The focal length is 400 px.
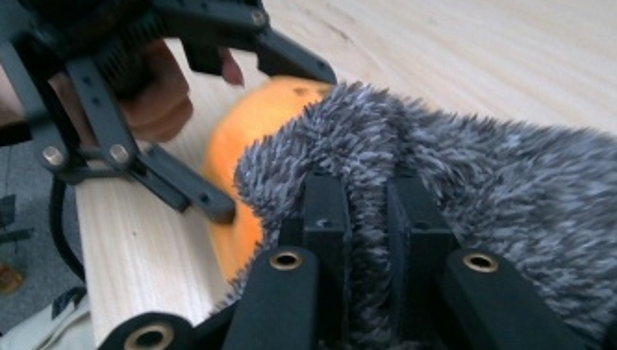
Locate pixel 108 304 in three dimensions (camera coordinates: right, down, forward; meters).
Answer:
(-0.109, 0.070, 0.222)

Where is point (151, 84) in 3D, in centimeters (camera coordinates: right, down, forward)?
(-7.7, -4.5, 19.9)

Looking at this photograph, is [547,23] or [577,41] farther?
[547,23]

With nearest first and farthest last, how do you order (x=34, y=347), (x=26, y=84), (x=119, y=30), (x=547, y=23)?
(x=26, y=84) < (x=119, y=30) < (x=34, y=347) < (x=547, y=23)

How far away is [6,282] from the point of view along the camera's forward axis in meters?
1.053

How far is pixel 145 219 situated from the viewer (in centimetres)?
26.2

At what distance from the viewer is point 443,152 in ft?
0.344

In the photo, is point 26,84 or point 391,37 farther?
point 391,37

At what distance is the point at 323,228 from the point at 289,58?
11.0 cm

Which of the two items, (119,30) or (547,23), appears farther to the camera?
(547,23)

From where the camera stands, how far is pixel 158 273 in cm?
23.1

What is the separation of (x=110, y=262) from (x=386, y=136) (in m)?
0.208

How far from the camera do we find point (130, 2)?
0.552 ft

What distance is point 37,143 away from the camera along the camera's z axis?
14.5 centimetres

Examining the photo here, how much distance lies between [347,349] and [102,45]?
0.513 feet

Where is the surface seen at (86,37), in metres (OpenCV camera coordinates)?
(-0.089, -0.055, 0.162)

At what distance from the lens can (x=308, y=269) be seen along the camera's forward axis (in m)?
0.065

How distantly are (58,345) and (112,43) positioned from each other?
214 mm

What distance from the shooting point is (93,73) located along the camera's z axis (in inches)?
6.19

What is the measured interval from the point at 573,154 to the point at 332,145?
0.200 ft

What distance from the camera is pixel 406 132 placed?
0.346 ft

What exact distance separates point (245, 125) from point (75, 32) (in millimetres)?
86

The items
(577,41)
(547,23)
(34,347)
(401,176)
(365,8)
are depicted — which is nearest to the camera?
(401,176)
